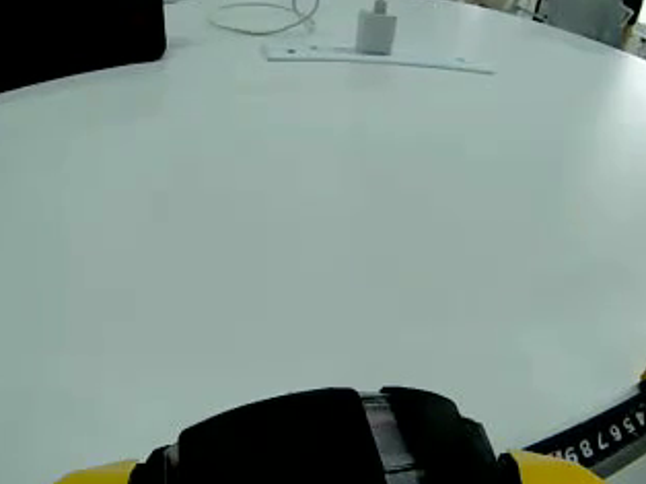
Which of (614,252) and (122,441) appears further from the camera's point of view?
(614,252)

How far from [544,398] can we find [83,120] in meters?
0.377

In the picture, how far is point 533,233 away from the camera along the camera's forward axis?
25.5 cm

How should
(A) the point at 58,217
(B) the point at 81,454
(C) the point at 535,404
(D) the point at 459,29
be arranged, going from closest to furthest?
(B) the point at 81,454, (C) the point at 535,404, (A) the point at 58,217, (D) the point at 459,29

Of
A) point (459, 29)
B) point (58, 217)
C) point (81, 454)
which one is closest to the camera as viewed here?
point (81, 454)

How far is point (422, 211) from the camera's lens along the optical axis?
25.9cm

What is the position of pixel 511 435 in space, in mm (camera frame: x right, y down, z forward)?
(77, 80, 155)

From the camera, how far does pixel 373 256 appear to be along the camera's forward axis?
22.7 cm

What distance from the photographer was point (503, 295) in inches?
8.38

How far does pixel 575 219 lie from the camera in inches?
10.74

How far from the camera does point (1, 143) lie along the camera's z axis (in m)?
0.289

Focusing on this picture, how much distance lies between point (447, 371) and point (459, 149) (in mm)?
203

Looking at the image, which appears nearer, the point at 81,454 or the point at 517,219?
the point at 81,454

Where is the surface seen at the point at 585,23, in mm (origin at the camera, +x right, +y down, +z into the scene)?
(1119, -956, 1464)

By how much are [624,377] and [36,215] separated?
13.65 inches

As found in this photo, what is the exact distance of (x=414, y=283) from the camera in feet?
0.706

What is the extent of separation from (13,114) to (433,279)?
39.5cm

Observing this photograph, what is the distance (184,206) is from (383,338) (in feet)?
0.448

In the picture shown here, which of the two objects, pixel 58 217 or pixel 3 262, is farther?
pixel 58 217

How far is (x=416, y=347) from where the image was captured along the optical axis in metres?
0.187

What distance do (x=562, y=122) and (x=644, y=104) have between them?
1.106ft

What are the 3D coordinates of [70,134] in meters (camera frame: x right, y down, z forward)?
(-0.201, -0.085, 0.299)

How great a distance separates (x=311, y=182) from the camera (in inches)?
10.69
